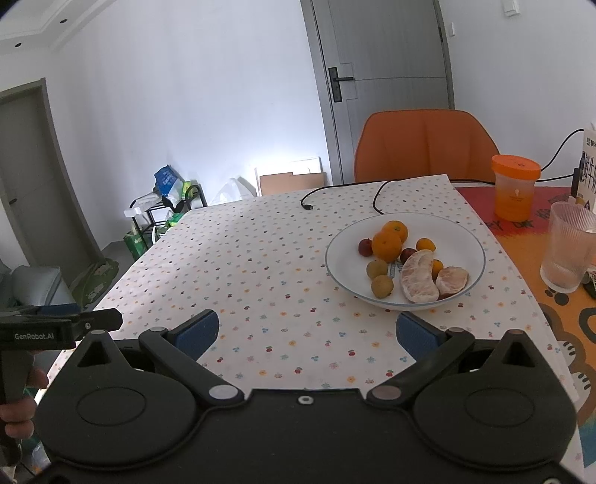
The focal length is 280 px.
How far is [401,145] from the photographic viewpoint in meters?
0.76

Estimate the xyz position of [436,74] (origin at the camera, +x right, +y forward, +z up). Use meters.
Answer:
(0.818, 1.367, 1.088)

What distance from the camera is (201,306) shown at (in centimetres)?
36.8

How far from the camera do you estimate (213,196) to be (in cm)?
202.6

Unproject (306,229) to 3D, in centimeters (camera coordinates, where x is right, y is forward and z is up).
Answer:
(0.0, 50.2, 3.2)

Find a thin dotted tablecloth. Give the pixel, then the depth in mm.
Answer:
(260,268), 423 mm

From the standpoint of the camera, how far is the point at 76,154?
6.195 feet

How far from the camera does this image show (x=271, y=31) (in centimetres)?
135.9

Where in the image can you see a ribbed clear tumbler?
(570, 245)

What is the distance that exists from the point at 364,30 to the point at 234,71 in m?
0.88

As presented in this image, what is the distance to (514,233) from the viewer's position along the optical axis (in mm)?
379

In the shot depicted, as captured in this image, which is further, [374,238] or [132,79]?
[132,79]

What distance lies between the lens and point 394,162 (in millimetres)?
763

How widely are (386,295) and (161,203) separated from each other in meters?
2.07

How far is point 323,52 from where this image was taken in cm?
140.6

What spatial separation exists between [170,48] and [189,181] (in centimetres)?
104.8

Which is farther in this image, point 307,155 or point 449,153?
point 307,155

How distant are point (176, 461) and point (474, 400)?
2.44 inches

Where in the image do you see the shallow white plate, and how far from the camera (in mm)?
(465, 238), 336 mm

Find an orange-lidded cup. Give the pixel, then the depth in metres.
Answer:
[515, 190], 0.375 metres

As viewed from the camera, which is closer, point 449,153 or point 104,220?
point 449,153
